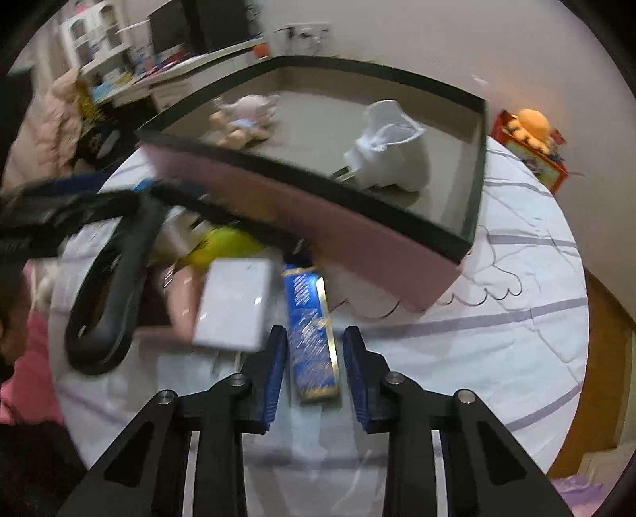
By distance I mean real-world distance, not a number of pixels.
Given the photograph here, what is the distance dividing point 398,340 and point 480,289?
6.5 cm

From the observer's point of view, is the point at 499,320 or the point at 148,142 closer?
the point at 499,320

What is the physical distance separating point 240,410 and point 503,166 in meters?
0.302

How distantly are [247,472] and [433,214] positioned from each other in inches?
7.54

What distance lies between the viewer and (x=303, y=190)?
10.8cm

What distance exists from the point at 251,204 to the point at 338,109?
0.186 meters

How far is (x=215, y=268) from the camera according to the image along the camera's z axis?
12.6 cm

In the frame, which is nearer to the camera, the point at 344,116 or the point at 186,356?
the point at 186,356

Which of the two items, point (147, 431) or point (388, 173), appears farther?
point (388, 173)

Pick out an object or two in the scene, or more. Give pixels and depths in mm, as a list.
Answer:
- flat blue-and-gold foil box (312, 330): 113 mm

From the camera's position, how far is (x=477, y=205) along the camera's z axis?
0.091 m

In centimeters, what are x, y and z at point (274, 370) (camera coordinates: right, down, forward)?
(-1.5, 3.7, 8.6)

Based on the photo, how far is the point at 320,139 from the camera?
0.667 feet

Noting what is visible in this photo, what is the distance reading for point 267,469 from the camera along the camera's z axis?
0.087m

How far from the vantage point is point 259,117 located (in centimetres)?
19.2

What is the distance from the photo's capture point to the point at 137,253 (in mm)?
89

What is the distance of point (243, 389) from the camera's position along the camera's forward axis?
0.071m

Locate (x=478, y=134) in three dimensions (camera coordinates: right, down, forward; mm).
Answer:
(147, -123, 155)
